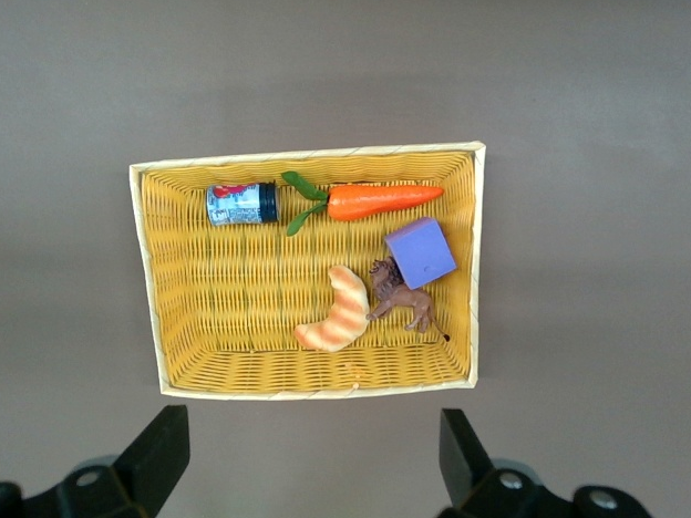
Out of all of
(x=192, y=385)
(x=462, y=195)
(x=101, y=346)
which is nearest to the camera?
(x=462, y=195)

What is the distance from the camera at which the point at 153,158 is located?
1.725 ft

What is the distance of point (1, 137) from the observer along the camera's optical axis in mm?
520

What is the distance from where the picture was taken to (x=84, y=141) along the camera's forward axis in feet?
1.71

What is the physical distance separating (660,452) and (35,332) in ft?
2.88

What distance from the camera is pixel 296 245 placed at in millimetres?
545

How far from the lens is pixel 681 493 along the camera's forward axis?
1.996 feet

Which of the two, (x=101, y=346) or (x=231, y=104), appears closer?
(x=231, y=104)

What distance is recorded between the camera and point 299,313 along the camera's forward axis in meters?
0.56

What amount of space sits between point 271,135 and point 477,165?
9.64 inches

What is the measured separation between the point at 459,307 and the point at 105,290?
453 millimetres

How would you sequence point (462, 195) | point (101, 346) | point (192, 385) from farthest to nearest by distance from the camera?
point (101, 346) → point (192, 385) → point (462, 195)

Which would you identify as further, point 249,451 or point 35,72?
point 249,451

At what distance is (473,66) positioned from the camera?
50.9cm

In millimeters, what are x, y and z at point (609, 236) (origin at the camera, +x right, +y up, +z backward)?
(340, 29, -546)

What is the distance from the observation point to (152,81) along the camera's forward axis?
509 mm

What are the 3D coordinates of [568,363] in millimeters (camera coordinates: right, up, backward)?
(303, -142, -576)

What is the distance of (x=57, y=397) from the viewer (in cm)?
58.2

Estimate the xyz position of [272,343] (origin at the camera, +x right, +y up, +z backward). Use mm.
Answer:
(-96, -113, -570)

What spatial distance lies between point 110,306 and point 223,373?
0.574 feet

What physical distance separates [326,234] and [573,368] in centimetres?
38.1

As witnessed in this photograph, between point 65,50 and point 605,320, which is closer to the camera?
point 65,50

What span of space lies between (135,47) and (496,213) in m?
0.48
